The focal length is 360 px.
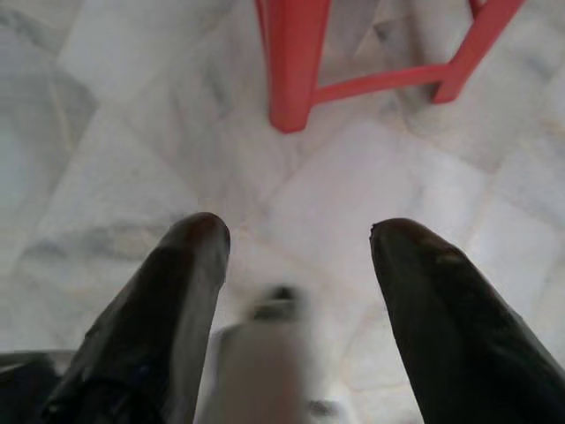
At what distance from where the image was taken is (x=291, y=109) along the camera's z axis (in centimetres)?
54.6

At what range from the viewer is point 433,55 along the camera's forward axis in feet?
2.097

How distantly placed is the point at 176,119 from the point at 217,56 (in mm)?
142

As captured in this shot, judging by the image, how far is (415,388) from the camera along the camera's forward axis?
75 millimetres

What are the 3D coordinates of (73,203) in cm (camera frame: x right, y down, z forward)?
(-39.0, -0.8, 67.1)

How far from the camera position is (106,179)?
2.192 feet

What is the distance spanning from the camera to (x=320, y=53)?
0.420 m

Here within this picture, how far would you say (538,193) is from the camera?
0.618 m

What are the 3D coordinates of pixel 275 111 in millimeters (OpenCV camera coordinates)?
(-7, -157, 584)

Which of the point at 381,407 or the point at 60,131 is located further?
the point at 60,131

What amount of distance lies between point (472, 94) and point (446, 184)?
0.169 metres

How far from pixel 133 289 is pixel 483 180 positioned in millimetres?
681

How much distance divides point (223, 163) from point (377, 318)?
15.22 inches

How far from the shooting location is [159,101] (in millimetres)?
671

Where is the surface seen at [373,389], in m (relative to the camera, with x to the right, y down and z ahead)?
(0.161, 0.313, 0.607)

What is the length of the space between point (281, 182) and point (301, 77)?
223mm

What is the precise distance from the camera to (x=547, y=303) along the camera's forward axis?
0.605 metres

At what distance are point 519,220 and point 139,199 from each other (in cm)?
68.2

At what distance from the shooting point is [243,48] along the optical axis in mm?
665
